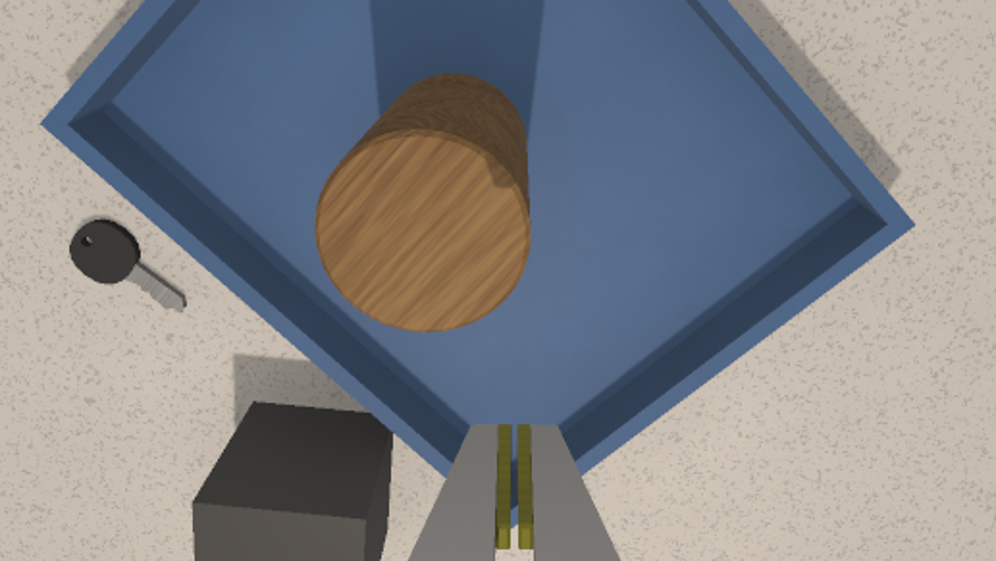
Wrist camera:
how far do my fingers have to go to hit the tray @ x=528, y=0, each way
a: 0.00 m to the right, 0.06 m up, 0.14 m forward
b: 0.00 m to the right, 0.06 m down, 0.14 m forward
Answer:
a
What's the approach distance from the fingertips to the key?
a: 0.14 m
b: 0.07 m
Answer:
a
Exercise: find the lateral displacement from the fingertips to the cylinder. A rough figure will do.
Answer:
0.02 m to the left.
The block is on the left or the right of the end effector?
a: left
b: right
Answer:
a
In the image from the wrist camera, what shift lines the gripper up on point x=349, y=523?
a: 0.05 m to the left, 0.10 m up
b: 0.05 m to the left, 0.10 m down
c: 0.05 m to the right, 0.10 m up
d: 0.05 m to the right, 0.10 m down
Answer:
b
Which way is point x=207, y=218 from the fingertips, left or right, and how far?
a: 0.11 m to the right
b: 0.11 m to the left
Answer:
b
